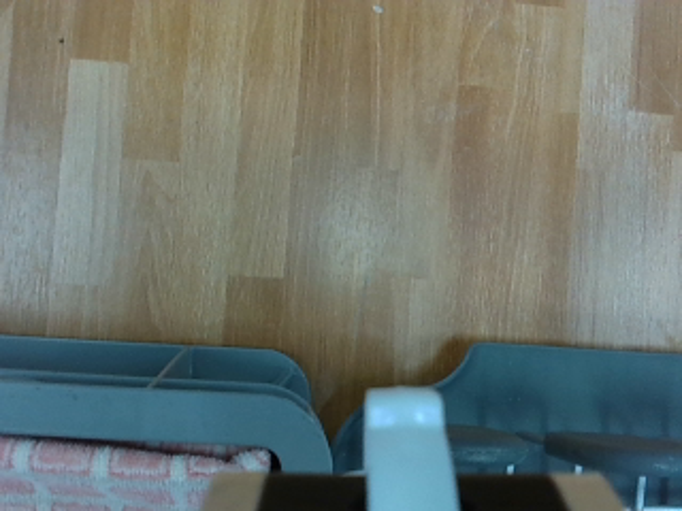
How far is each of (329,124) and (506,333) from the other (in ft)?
0.455

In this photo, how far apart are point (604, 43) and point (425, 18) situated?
96mm

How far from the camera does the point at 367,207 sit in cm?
32.6

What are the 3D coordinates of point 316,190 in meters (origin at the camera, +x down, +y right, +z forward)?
(-0.032, -0.018, 0.323)

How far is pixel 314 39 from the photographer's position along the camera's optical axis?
1.066 ft

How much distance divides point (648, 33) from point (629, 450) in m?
0.239

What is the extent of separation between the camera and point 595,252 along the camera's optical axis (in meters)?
0.340

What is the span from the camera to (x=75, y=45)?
1.021 feet

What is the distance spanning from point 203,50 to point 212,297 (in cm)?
12.0

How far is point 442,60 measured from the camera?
1.091 ft

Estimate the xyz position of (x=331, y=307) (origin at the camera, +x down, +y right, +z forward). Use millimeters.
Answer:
(27, -10, 323)

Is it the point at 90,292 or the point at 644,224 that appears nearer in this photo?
the point at 90,292

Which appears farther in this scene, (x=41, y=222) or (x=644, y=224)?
(x=644, y=224)

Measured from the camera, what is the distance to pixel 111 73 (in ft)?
1.026

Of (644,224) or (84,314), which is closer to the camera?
(84,314)

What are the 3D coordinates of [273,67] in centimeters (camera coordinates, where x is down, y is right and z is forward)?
(-9.2, -3.9, 32.2)

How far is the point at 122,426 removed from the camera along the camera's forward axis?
0.640 ft

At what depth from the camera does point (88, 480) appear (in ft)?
0.635

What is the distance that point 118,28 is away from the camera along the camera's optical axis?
31.4 cm

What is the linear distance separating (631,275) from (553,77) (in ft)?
0.364

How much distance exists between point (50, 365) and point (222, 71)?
0.158 metres
